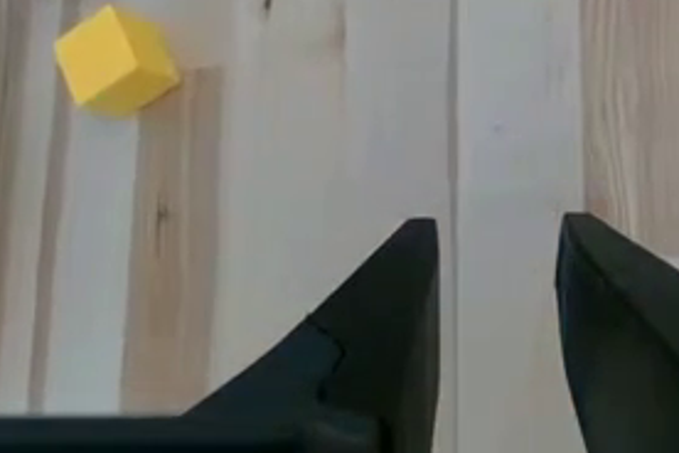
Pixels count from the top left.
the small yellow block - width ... 4 cm.
